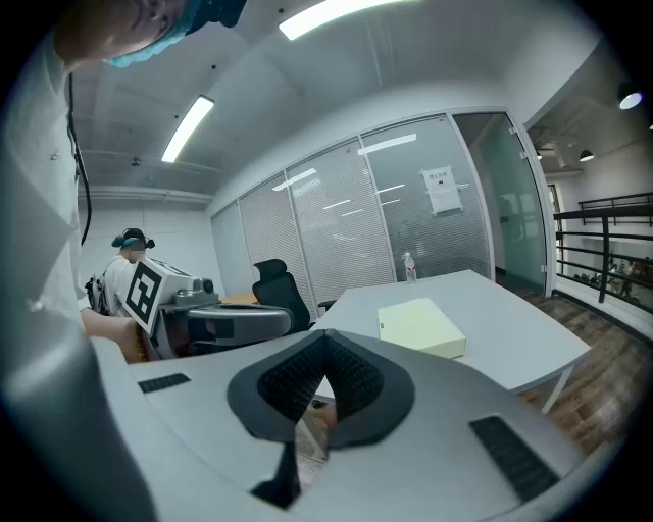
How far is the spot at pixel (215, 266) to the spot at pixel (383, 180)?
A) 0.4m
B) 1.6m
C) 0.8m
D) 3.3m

D

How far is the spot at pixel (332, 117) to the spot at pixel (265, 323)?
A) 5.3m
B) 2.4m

B

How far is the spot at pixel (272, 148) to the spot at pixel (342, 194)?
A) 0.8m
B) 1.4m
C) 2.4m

B

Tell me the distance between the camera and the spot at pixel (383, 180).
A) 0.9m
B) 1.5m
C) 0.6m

B

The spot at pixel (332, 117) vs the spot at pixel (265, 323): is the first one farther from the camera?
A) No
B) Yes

B

